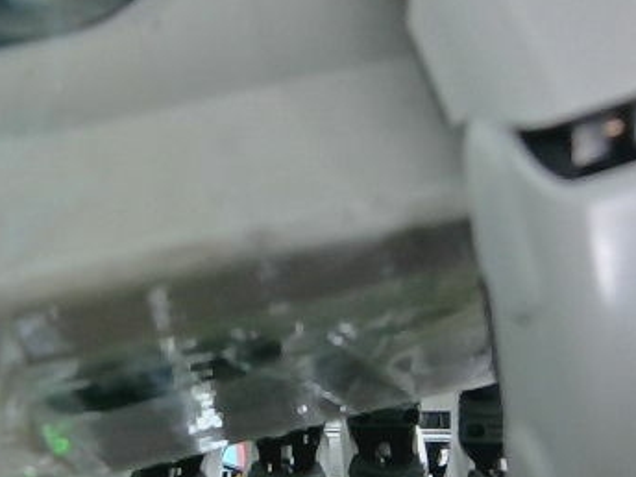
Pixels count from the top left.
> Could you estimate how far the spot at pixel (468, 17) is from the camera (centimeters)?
approximately 11.4 cm
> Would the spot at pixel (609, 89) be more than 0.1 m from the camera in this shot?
nope
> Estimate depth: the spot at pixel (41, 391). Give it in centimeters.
approximately 17.7 cm
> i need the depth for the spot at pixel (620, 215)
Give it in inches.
approximately 3.4 in
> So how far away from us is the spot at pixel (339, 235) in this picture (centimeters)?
approximately 14.0 cm
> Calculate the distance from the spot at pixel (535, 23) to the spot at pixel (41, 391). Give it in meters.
approximately 0.128 m
